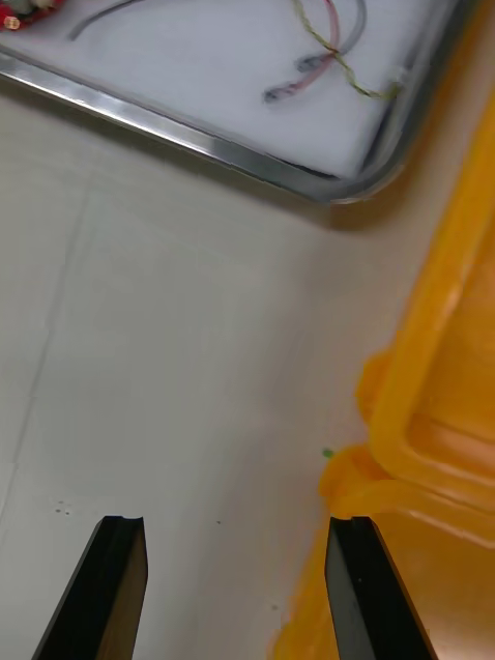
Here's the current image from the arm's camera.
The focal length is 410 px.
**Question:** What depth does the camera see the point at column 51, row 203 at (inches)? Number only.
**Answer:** 9.6

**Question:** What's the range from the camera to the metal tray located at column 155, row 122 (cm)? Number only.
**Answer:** 22.3

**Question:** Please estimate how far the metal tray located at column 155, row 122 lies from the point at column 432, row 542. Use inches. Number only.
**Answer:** 11.6

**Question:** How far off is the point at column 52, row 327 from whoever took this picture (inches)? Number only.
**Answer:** 9.8

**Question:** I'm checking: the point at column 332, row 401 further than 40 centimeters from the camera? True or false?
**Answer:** False.

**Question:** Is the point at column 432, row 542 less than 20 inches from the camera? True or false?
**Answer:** True.

